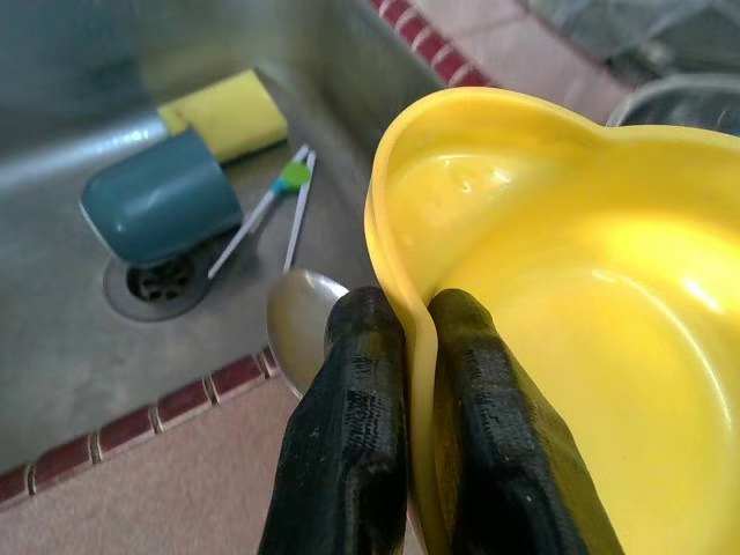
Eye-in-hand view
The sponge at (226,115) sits 40 cm from the camera.
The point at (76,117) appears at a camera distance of 38 cm.
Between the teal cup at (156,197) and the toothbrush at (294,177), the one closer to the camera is the teal cup.
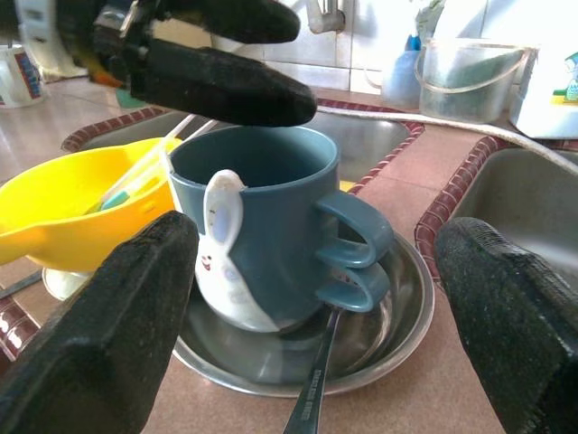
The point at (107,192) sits 25 cm from the camera.
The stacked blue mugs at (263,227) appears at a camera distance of 15 cm.
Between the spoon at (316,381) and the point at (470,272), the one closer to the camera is the point at (470,272).
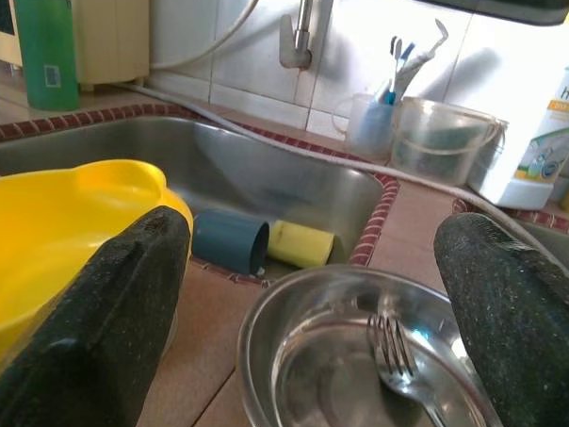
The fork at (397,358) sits 21 cm from the camera.
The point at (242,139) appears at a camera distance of 57 cm.
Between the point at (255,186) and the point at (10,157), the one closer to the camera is the point at (10,157).
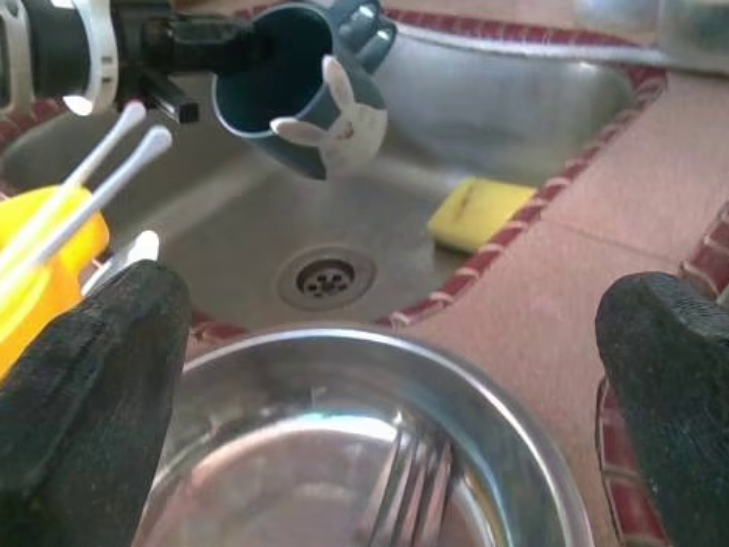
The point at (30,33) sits 26 cm from the camera.
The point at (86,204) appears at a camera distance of 19 cm.
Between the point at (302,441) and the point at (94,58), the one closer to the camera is the point at (302,441).
